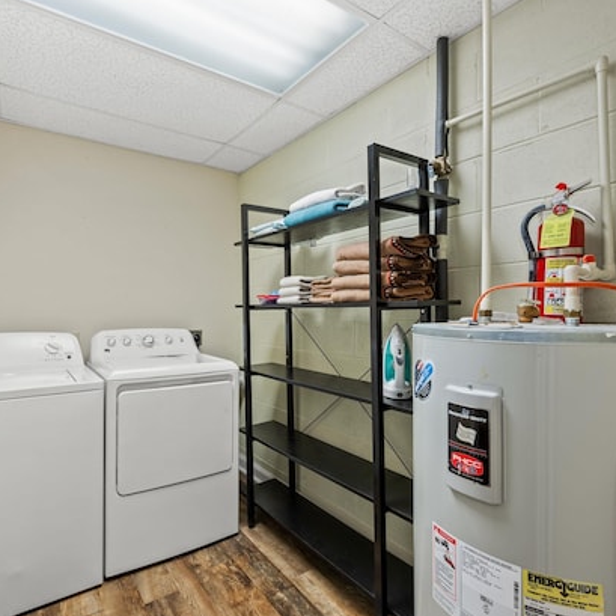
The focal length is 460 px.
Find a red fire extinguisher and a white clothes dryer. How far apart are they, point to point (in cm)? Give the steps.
Red fire extinguisher: pixel (555, 246), depth ≈ 129.8 cm
White clothes dryer: pixel (164, 446), depth ≈ 192.2 cm
Gap in the image plane ≈ 144.2 cm
Depth gap = 192.2 − 129.8 = 62.4 cm
Total distance = √(gap in the image plane² + depth gap²) = √(144.2² + 62.4²) = 157.1 cm
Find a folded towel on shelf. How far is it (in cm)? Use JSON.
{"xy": [383, 280], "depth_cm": 154.7}
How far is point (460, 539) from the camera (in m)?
1.093
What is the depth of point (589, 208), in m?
1.340
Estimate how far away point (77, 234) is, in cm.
240.9
